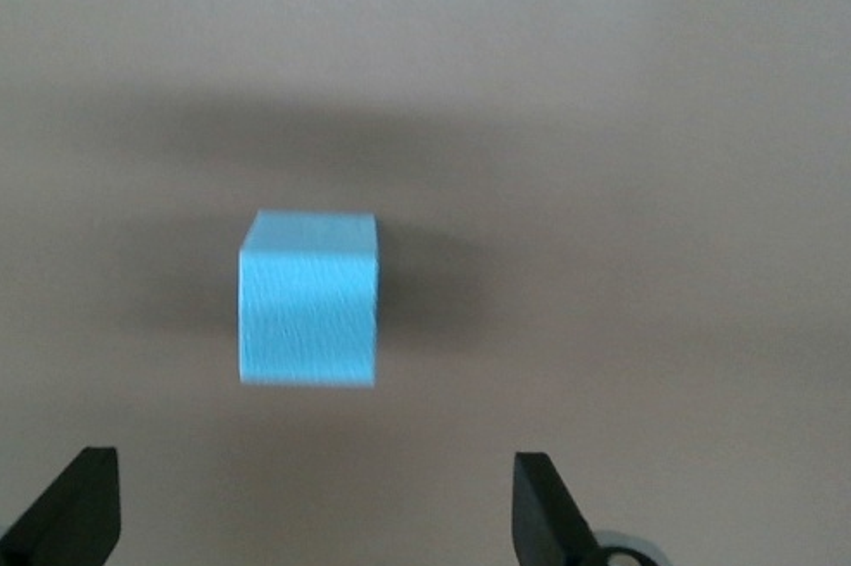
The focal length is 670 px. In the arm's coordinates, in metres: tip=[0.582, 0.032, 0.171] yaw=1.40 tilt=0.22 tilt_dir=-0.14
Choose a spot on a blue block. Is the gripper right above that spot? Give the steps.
Blue block: at (308, 263)
Going straight down, the gripper lands at: (333, 282)
Gap right in the picture ≈ -0.009 m
Gap up in the picture ≈ 0.008 m
Picture right, in the arm's axes = (cos(yaw), sin(yaw)) = (cos(1.40), sin(1.40)) = (0.170, 0.985)
Picture up, in the arm's axes = (-sin(yaw), cos(yaw)) = (-0.985, 0.170)
Move = gap right × picture right + gap up × picture up = -0.009 × (0.170, 0.985) + 0.008 × (-0.985, 0.170) = (-0.009, -0.008) m
New position = tip + move = (0.582, 0.032) + (-0.009, -0.008) = (0.573, 0.024) m
Length of the move = √((-0.009)² + (-0.008)²) = 0.012 m
Lined up (within 0.02 m)? 0.012 < 0.02, so yes
